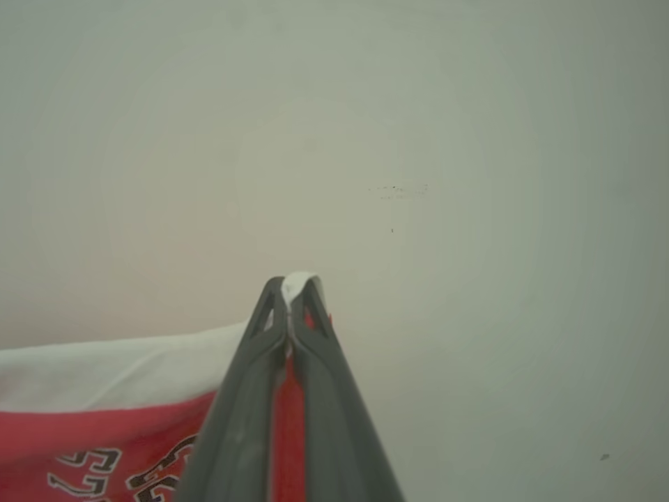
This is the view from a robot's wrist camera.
Is point (93, 103) less than 50 cm away from where the picture was taken? (Y/N)
Y.

How far back from the lens is point (631, 33) (cm)?
23.9

Estimate the distance from the camera to point (606, 447). Measure in cm.
25.4

depth from camera for point (587, 212)
Measure in cm.
25.2

Along the viewing direction, how far away is point (462, 449) (cm)?
26.6

